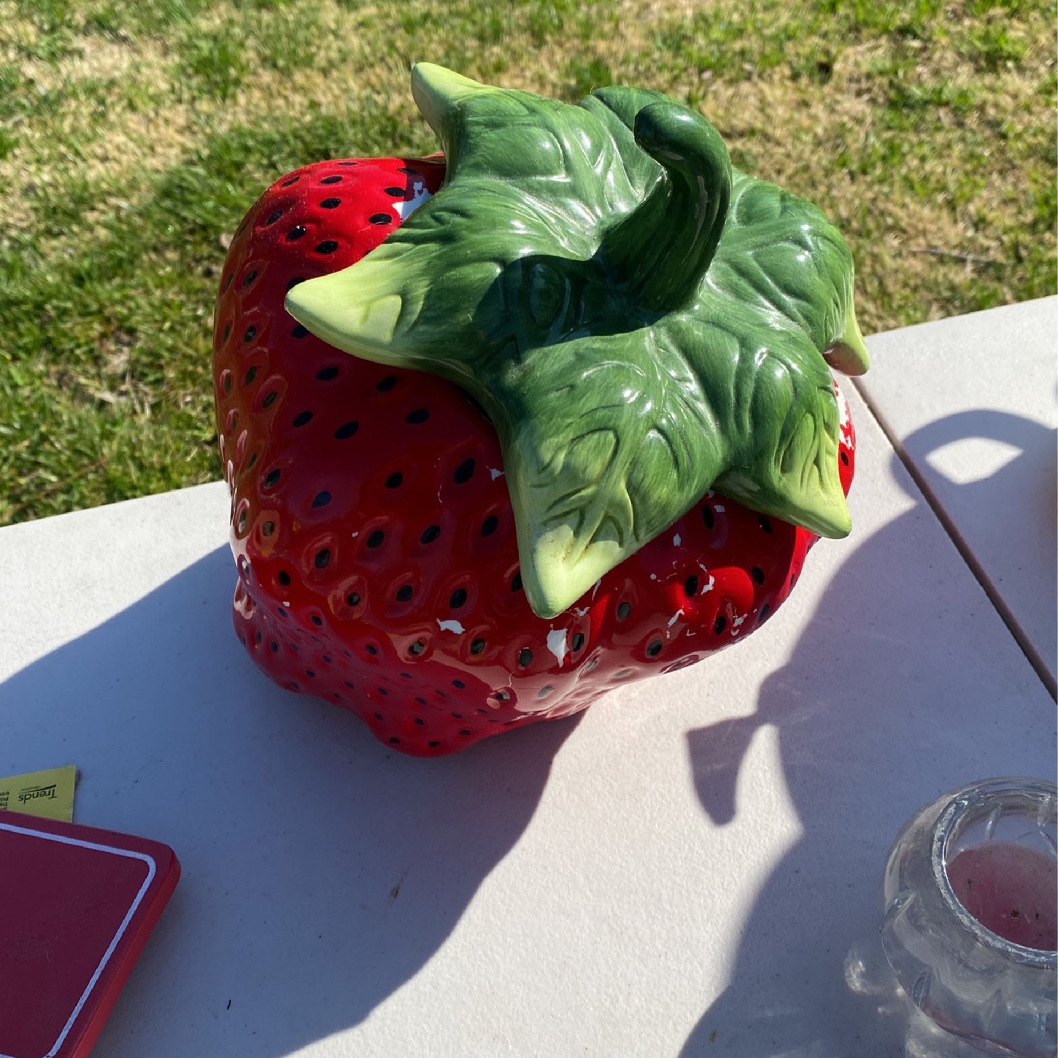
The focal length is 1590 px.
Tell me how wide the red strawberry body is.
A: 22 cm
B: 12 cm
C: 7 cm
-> A
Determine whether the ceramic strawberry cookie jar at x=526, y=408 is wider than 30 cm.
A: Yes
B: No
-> B
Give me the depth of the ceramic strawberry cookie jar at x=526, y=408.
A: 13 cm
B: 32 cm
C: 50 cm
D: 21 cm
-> C
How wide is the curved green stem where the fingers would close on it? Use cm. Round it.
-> 3 cm
